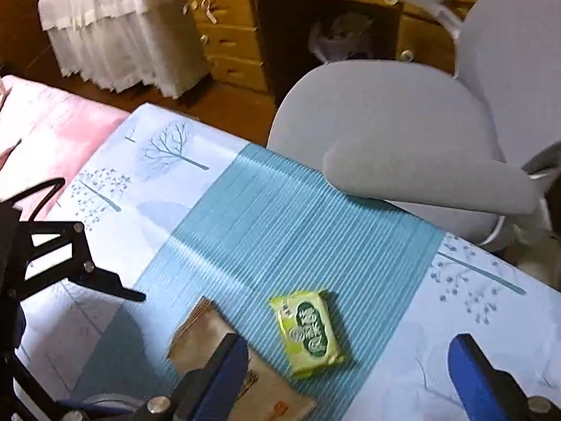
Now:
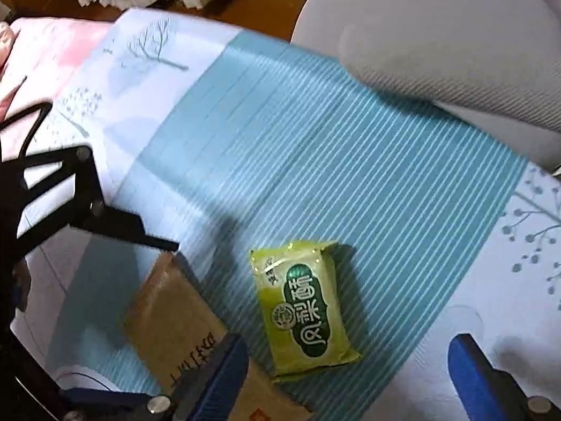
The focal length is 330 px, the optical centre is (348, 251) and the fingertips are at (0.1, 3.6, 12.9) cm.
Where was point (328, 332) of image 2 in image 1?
[327, 342]
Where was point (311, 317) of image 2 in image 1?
[315, 333]
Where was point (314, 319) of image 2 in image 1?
[316, 334]
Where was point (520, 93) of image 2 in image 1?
[449, 189]
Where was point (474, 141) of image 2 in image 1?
[410, 222]
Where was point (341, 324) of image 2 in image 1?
[334, 337]
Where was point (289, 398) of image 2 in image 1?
[300, 392]
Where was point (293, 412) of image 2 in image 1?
[304, 401]
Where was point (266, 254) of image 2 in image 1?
[282, 298]
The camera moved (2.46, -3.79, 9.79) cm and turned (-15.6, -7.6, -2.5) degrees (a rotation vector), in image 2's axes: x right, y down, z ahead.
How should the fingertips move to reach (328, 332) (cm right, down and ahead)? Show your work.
In image 1: (327, 342)
Lens distortion: small
Corrected for the turn = (327, 342) rotated by (15.6, 7.6, 2.5) degrees = (369, 250)
Disparity in y = 250 − 332 = -82 px
Pixels from centre = 250 − 251 = -1 px
Depth = (focal length × move down − pixels from centre × move ahead) ÷ disparity = (330 × (-3.79) − (-1) × 9.79) ÷ (-82) = (-1250.7 − (-9.79)) ÷ (-82) = -1240.91 ÷ (-82) = 15.1 cm
Right of the camera = (x − centre x) × depth ÷ focal length = (328 − 348) × 15.1 ÷ 330 = -0.9 cm
Down from the camera = (y − centre y) × depth ÷ focal length = (332 − 251) × 15.1 ÷ 330 = 3.7 cm
From the fingertips = (right, down, depth) − fingertips = (-0.9, 3.7, 15.1) − (0.1, 3.6, 12.9) = (-1.0, 0.1, 2.2) cm
Between the fingers? no
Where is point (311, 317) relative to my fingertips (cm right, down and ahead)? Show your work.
In image 1: (315, 333)
Lens distortion: small
Corrected for the turn = (315, 333) rotated by (15.6, 7.6, 2.5) degrees = (358, 241)
Disparity in y = 241 − 317 = -76 px
Pixels from centre = 241 − 251 = -10 px
Depth = (focal length × move down − pixels from centre × move ahead) ÷ disparity = (330 × (-3.79) − (-10) × 9.79) ÷ (-76) = (-1250.7 − (-97.9)) ÷ (-76) = -1152.8 ÷ (-76) = 15.2 cm
Right of the camera = (x − centre x) × depth ÷ focal length = (311 − 348) × 15.2 ÷ 330 = -1.7 cm
Down from the camera = (y − centre y) × depth ÷ focal length = (317 − 251) × 15.2 ÷ 330 = 3.0 cm
From the fingertips = (right, down, depth) − fingertips = (-1.7, 3.0, 15.2) − (0.1, 3.6, 12.9) = (-1.8, -0.6, 2.3) cm
Between the fingers? no
